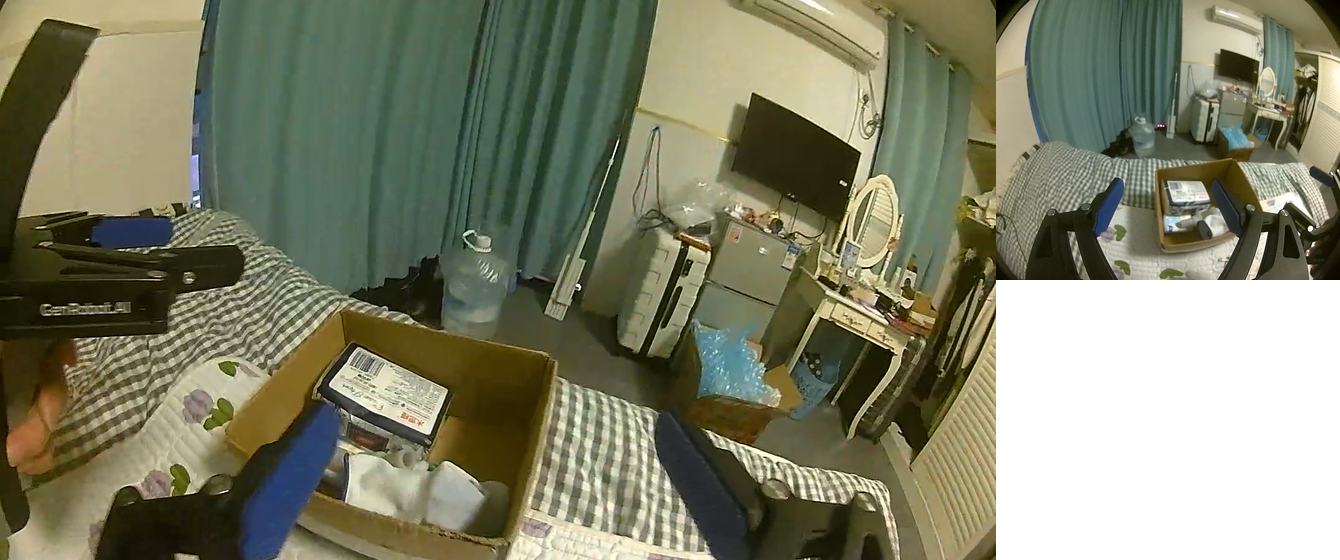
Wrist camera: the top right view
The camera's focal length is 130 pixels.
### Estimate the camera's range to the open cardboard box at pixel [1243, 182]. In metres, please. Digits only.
0.284

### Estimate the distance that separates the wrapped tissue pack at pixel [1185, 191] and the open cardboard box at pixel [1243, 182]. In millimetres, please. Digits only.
150

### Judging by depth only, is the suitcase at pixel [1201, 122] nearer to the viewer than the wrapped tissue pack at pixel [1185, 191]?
no

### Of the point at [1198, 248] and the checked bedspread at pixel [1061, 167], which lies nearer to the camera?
point at [1198, 248]

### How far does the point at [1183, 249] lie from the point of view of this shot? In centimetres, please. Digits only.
19.6

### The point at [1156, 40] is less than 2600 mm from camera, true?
yes

